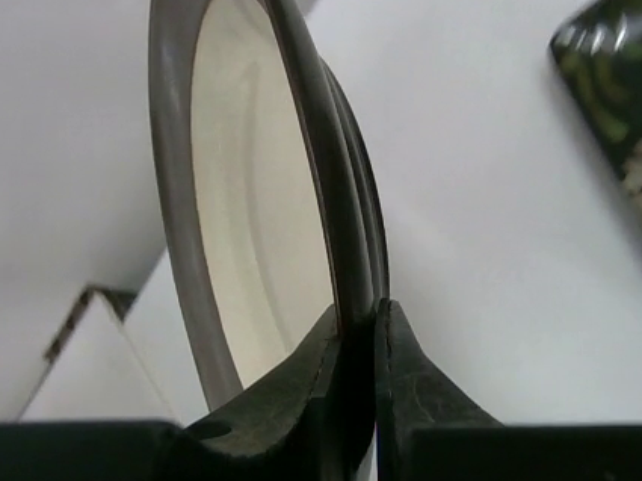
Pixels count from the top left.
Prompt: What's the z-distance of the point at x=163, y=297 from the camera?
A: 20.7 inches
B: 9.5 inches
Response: A

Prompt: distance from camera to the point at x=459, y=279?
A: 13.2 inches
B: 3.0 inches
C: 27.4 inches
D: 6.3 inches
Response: A

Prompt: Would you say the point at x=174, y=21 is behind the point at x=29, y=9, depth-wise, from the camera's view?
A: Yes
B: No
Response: B

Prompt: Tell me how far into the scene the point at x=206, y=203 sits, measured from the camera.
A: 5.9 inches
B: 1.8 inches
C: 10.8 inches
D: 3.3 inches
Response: C

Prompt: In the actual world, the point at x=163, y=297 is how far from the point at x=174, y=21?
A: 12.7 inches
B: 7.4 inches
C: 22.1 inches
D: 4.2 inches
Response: A

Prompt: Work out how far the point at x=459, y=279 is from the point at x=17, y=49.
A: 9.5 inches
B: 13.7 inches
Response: B

